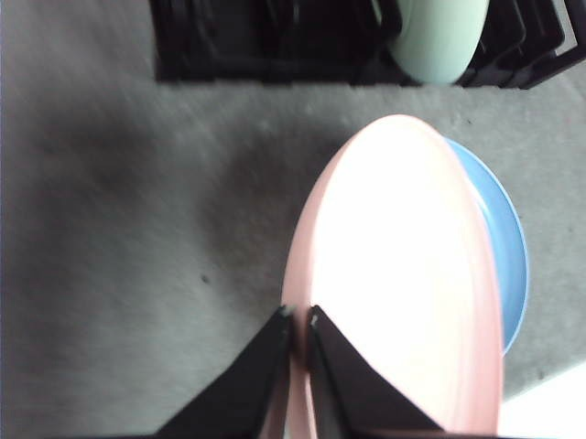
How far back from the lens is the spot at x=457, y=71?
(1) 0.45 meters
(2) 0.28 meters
(2)
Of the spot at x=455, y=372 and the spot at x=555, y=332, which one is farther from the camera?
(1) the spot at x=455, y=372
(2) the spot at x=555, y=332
(2)
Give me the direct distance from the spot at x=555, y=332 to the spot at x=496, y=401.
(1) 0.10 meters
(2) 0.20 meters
(2)
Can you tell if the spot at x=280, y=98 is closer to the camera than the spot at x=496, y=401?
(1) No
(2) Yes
(1)
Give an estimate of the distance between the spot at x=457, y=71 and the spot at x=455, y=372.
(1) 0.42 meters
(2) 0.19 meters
(2)
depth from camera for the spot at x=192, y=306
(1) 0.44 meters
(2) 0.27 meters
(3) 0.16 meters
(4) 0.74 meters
(2)
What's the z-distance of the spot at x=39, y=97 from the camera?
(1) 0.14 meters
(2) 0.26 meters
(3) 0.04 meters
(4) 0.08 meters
(2)
